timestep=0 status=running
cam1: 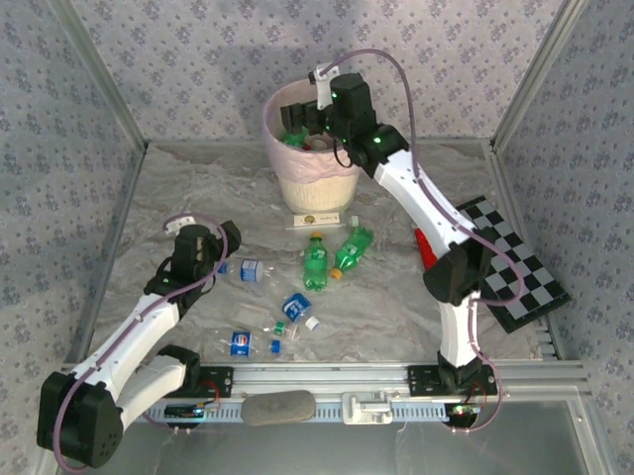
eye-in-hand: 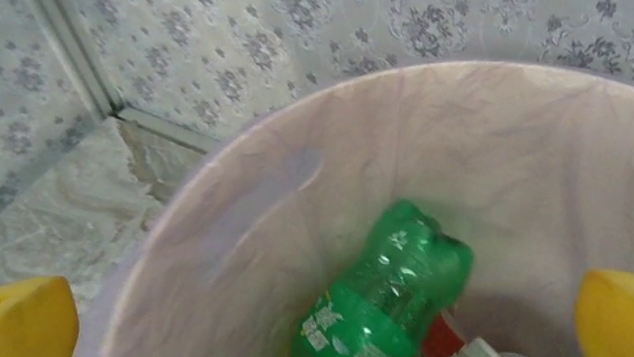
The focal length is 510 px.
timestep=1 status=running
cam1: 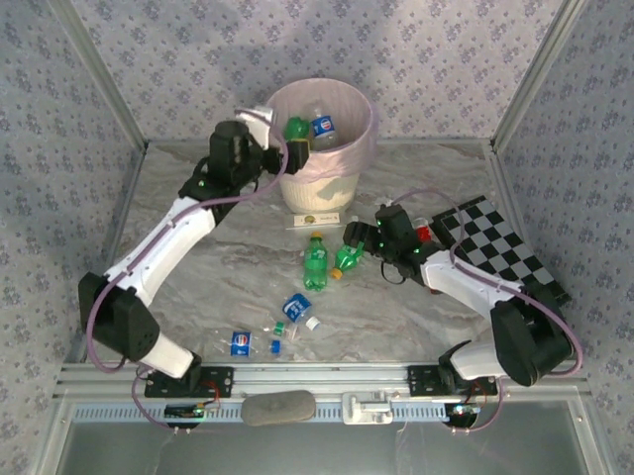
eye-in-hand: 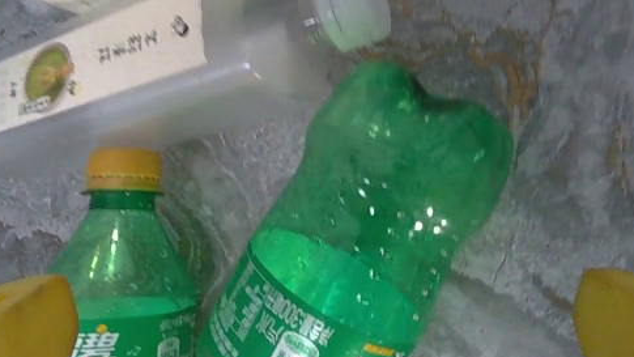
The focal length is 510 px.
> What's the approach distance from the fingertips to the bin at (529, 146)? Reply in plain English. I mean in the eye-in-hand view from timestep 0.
The fingertips would come level with the bin at (529, 146) after a forward move of 16.6 centimeters.
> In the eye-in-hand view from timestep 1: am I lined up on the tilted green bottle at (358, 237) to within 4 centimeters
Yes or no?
Yes
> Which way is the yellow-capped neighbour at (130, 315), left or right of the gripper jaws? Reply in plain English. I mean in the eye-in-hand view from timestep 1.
In the photo, the yellow-capped neighbour at (130, 315) is found to the left of the gripper.
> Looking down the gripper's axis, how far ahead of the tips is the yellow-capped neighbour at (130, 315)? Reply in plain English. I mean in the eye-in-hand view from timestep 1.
Along where the gripper points, the separation between its tips and the yellow-capped neighbour at (130, 315) is 6.0 centimeters.
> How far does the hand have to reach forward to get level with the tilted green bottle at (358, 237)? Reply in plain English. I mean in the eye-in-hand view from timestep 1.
In the gripper's forward direction, the gap from the tips to the tilted green bottle at (358, 237) measures 4.2 centimeters.
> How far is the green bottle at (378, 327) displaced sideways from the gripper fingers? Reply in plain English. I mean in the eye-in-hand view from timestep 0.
With respect to the gripper tips, the lateral displacement of the green bottle at (378, 327) is 3.0 centimeters to the right.
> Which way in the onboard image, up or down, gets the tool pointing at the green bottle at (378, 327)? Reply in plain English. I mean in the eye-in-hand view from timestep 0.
To face the green bottle at (378, 327) head-on, the arm should shift in its camera frame down.
